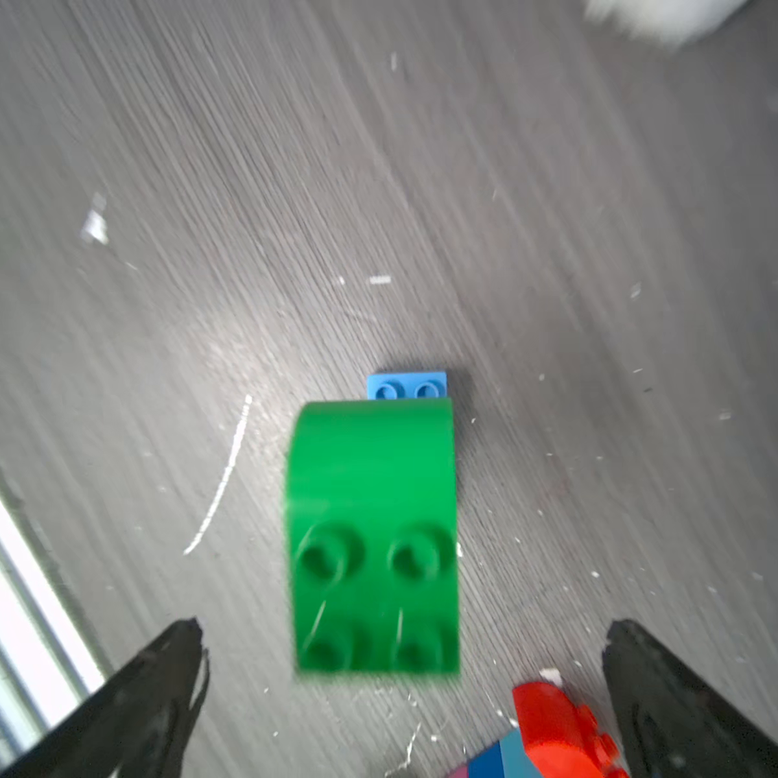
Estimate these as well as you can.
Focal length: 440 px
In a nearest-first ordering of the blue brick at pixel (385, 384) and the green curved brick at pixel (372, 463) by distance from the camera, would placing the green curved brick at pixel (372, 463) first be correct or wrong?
correct
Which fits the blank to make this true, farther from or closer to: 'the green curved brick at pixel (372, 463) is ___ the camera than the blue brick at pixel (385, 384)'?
closer to
